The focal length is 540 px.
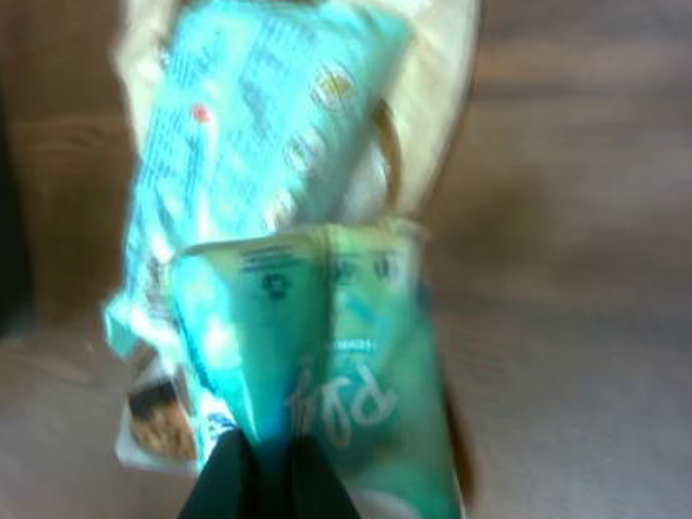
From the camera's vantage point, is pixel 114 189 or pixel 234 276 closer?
pixel 234 276

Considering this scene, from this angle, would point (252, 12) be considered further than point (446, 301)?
No

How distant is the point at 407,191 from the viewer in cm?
16.7

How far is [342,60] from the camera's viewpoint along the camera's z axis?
0.151m

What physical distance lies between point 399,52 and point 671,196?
0.081 meters

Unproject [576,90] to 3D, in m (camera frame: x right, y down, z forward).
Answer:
(0.060, -0.044, 0.149)

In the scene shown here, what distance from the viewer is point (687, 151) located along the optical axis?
0.138 meters

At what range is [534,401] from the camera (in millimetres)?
171

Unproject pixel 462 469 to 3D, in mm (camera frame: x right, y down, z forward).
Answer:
(39, 72, 190)

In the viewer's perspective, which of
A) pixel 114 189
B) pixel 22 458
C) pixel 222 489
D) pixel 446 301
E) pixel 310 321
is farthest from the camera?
pixel 22 458

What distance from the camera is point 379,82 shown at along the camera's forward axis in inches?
6.24

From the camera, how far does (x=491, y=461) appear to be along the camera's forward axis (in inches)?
7.24

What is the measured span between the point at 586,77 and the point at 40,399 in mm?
412

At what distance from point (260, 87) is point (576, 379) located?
0.405 feet

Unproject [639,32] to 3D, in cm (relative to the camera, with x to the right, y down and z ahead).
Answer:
(7.0, -5.5, 13.9)

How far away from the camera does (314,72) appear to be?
5.92 inches

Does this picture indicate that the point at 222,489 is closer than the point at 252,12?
Yes

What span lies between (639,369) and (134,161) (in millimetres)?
230

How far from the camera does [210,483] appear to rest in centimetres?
7.1

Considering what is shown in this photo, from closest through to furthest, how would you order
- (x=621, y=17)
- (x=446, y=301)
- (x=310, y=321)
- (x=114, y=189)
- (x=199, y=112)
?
(x=310, y=321) → (x=621, y=17) → (x=199, y=112) → (x=446, y=301) → (x=114, y=189)

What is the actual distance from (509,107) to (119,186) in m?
0.202

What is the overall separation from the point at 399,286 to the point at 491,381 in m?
0.087

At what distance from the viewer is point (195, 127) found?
6.37 inches
